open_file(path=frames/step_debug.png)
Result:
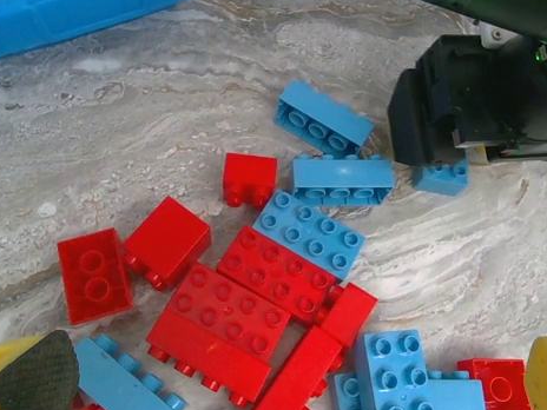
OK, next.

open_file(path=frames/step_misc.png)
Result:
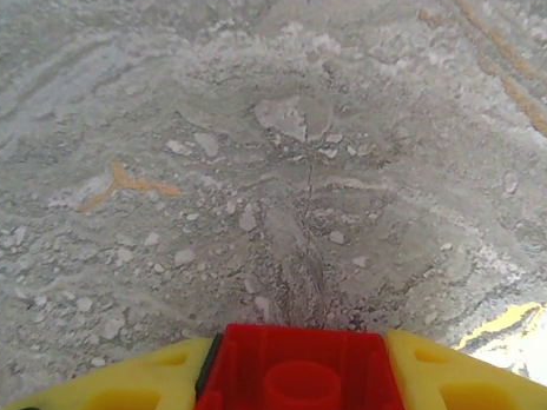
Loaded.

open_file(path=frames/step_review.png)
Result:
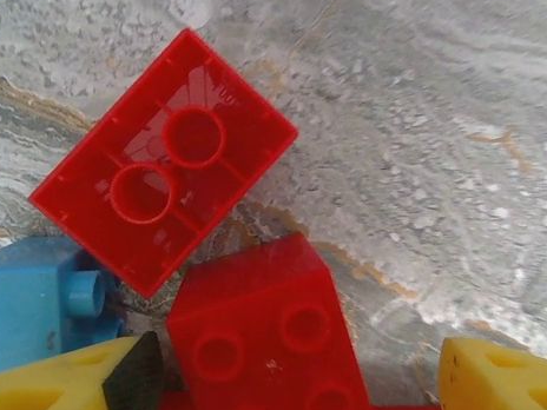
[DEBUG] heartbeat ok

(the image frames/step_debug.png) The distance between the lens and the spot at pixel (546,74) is 20.1 cm.
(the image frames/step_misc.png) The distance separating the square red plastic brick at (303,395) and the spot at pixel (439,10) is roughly 7.3 cm.
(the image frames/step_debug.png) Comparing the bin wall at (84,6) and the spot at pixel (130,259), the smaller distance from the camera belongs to the spot at pixel (130,259).
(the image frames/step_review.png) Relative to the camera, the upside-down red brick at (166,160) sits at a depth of 9.5 cm.
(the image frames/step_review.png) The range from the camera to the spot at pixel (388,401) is 13.1 cm.
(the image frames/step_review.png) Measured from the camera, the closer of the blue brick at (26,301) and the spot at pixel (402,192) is the blue brick at (26,301).
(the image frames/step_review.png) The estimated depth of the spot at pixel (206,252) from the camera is 12.2 cm.
